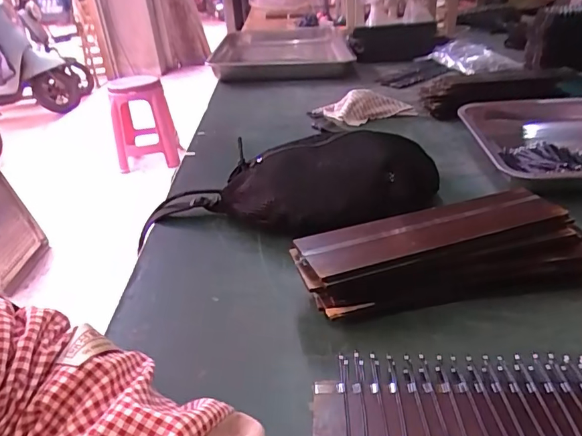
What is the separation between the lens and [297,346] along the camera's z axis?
40.0 cm

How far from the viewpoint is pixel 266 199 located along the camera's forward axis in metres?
0.541

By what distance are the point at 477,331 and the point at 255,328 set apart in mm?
193

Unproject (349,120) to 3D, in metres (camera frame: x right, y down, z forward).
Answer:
(0.113, -0.187, 0.897)

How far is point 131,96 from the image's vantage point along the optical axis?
2086 mm

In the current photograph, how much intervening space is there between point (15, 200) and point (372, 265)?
173.4 centimetres

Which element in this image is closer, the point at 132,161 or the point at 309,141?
the point at 309,141

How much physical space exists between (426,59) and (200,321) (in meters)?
1.018

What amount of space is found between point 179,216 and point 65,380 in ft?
1.127

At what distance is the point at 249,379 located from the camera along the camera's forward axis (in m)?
0.375

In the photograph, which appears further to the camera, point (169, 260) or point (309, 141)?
point (309, 141)

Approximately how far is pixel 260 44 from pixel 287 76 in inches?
13.60

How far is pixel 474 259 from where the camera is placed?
0.422 meters

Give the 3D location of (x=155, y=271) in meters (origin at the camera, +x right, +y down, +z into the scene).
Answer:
(-0.142, 0.056, 0.500)

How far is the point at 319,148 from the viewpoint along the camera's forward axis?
1.882ft

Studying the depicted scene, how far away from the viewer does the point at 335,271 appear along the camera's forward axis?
38.6cm

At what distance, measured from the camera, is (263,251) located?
524mm

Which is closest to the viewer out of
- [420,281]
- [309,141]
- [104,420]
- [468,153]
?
[104,420]

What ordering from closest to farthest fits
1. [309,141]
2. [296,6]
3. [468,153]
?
[309,141], [468,153], [296,6]

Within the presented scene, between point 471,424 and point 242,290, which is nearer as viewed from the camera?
point 471,424

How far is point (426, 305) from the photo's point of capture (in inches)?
17.01

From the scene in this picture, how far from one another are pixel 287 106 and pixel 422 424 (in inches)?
32.51

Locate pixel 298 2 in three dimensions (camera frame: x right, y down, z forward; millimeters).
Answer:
(32, -905, 1980)
